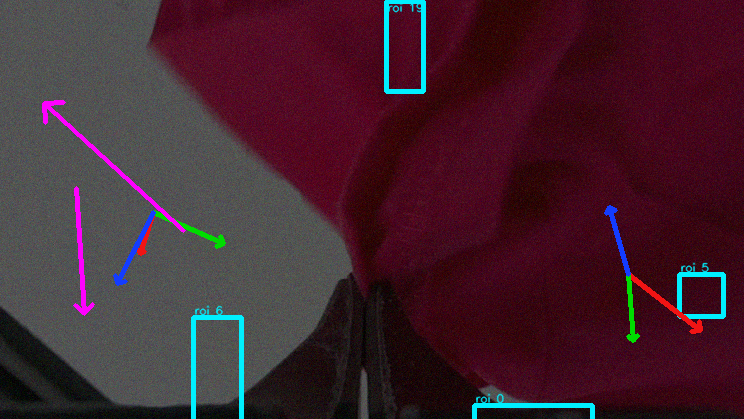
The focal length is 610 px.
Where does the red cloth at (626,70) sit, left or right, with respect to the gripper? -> right
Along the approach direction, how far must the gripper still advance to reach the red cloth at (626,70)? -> roughly 6.8 cm
